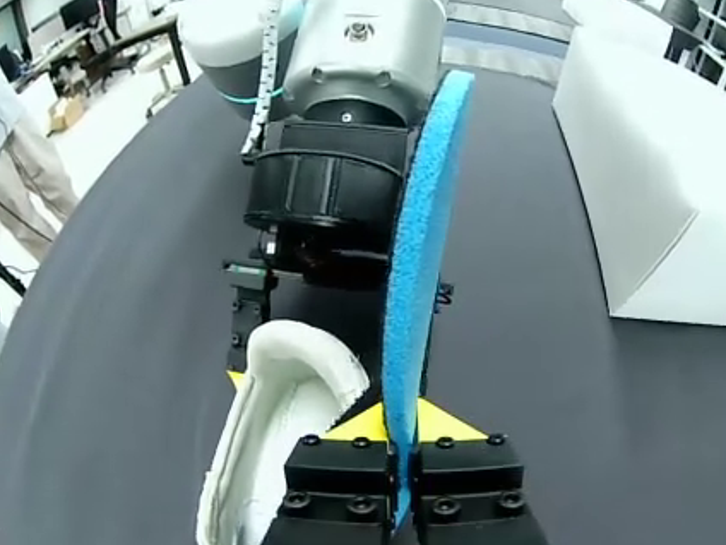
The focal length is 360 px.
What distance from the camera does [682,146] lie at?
0.17 meters

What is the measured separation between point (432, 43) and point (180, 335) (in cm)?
29.1

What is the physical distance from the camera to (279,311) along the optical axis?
289mm

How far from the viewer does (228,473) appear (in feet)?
0.48

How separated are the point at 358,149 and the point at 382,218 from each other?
56mm

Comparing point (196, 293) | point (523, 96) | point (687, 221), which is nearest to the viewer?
point (687, 221)

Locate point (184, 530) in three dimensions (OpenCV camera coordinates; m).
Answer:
(-0.137, 0.185, 0.188)

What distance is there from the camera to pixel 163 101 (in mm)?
2150

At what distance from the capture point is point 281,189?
0.432 ft

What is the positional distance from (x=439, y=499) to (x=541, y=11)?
1.43m

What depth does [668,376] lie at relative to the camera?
0.22m

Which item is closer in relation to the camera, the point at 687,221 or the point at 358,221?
the point at 358,221

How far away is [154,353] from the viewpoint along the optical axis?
271 millimetres

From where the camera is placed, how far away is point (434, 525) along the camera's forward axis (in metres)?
0.06

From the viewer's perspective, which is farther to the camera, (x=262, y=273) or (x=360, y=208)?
(x=262, y=273)

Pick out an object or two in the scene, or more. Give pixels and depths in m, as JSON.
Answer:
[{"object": "white block", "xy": [689, 191], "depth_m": 0.153}, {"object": "shoe collar", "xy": [261, 429], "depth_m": 0.184}]

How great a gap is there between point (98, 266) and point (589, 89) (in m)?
0.60

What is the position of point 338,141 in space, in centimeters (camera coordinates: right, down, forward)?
(-1.4, -6.6, 17.4)
